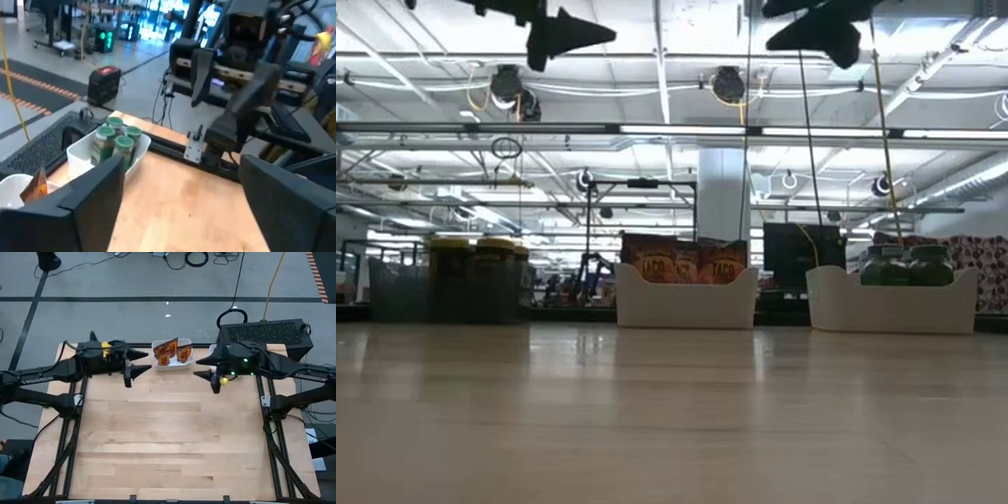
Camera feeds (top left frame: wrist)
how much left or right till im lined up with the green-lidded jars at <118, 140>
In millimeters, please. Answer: From here, 108 mm left.
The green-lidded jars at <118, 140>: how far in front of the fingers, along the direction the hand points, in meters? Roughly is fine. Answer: Approximately 0.39 m.
